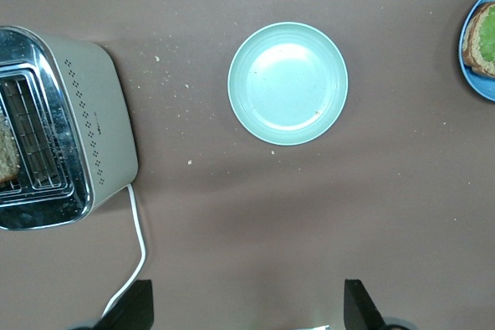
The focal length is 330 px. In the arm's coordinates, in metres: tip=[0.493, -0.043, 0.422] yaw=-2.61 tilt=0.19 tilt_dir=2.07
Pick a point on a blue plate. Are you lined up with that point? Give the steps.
Blue plate: at (288, 72)
Where the gripper would land: (265, 133)
Offset right in the image: about 0.041 m
Offset up in the image: about 0.101 m
Image right, in the arm's axes = (cos(yaw), sin(yaw)) = (cos(-2.61), sin(-2.61)) = (-0.862, -0.507)
Image up, in the arm's axes = (-sin(yaw), cos(yaw)) = (0.507, -0.862)
Move = offset right * image right + offset up * image up = 0.041 * (-0.862, -0.507) + 0.101 * (0.507, -0.862) = (0.016, -0.108) m
New position = tip + move = (0.493, -0.043) + (0.016, -0.108) = (0.509, -0.151) m
Distance to move = sqrt(0.016^2 + (-0.108)^2) = 0.109 m
Lined up (within 0.02 m)? 0.109 >= 0.02, so no
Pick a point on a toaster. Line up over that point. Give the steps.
Toaster: at (63, 110)
Where the gripper would land: (265, 133)
Offset right in the image: about -0.237 m
Offset up in the image: about 0.064 m
Image right, in the arm's axes = (cos(yaw), sin(yaw)) = (cos(-2.61), sin(-2.61)) = (-0.862, -0.507)
Image up, in the arm's axes = (-sin(yaw), cos(yaw)) = (0.507, -0.862)
Move = offset right * image right + offset up * image up = -0.237 * (-0.862, -0.507) + 0.064 * (0.507, -0.862) = (0.237, 0.065) m
New position = tip + move = (0.493, -0.043) + (0.237, 0.065) = (0.730, 0.022) m
Distance to move = sqrt(0.237^2 + 0.065^2) = 0.246 m
Lined up before moving (within 0.02 m)? 0.246 >= 0.02, so no
